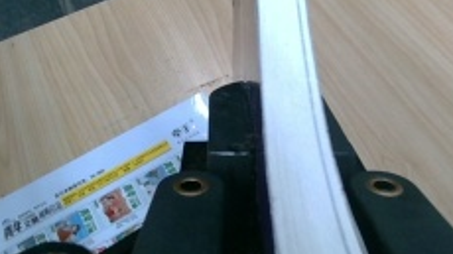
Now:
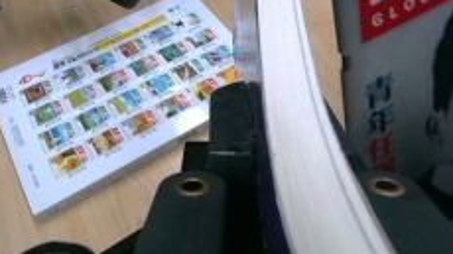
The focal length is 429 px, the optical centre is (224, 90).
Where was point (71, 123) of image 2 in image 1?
out of view
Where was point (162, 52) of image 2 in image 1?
hidden
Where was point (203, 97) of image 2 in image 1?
out of view
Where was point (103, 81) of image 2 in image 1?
out of view
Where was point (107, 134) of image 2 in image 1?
out of view
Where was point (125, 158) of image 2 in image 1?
out of view
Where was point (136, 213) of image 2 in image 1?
out of view
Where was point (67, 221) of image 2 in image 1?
out of view
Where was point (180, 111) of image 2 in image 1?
out of view
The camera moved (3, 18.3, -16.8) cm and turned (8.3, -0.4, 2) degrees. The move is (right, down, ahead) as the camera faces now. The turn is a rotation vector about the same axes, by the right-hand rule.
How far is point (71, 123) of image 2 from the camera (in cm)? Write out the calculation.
Match in image 1: out of view, so can't triangulate
Depth by eye ≈ 41.9 cm
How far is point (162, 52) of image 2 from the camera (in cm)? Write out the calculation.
Match in image 1: hidden, so can't triangulate
Depth by eye ≈ 47.2 cm
